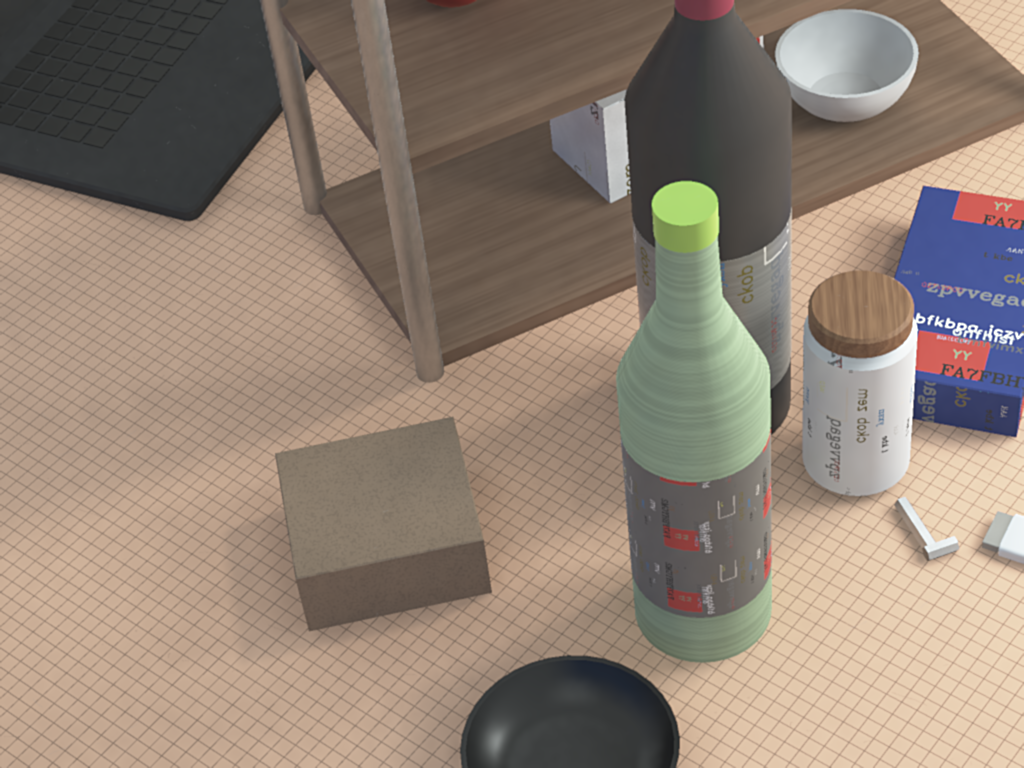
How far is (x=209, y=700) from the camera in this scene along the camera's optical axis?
121.8cm

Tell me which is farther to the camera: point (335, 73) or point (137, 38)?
point (137, 38)

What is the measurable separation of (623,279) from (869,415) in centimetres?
23.7

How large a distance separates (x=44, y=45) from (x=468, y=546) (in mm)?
615

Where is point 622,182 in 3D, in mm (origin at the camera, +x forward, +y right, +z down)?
(1444, 72, -131)

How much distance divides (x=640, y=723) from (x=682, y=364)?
0.220 meters

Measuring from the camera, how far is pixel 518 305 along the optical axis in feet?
4.571

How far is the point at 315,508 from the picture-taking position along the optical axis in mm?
1243

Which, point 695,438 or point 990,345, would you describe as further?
point 990,345

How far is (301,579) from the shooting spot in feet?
3.972

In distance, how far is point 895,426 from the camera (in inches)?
48.61

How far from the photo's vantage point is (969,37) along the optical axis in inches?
60.45

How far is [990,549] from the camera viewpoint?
123.7cm

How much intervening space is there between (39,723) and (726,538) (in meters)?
0.394

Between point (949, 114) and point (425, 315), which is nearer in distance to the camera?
point (425, 315)

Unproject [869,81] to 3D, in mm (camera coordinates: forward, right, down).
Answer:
(1506, 243, -205)

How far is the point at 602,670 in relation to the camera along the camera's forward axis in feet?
3.888
